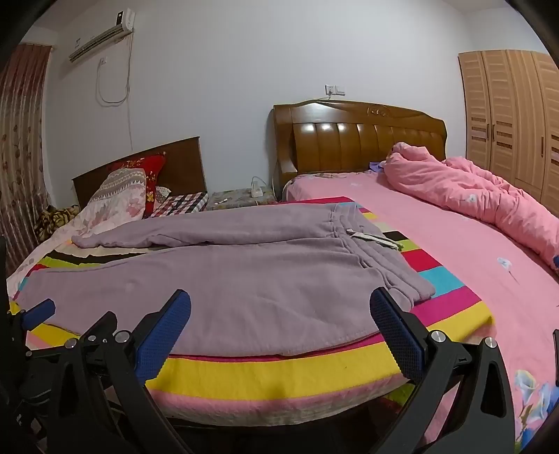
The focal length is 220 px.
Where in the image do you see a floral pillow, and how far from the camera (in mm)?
[115, 199], 1120 mm

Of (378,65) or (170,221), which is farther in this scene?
(378,65)

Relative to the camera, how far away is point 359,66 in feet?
4.55

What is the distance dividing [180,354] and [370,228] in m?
0.42

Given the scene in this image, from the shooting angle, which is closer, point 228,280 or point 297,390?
point 297,390

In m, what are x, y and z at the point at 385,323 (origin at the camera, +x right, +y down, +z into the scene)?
(0.051, 0.045, 0.091)

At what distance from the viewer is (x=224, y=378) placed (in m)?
0.17

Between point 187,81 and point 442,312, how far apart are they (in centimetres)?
196.5

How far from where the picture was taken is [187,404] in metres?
0.14

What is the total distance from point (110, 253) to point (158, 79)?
1654 millimetres

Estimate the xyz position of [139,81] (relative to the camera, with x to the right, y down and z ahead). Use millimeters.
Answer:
(-1223, -1291, 1208)

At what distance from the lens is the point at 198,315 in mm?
254

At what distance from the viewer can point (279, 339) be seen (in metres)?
0.21

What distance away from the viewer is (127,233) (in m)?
0.54

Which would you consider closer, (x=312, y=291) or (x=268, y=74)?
(x=312, y=291)

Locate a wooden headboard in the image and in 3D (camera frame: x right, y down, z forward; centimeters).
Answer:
(360, 136), at (61.3, -74.1, 149.8)

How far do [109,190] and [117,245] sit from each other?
3.660ft

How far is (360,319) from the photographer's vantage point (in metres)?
0.22

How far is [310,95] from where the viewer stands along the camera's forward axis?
148.0 cm

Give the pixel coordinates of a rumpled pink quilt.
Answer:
(472, 206)

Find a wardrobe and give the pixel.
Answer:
(514, 115)
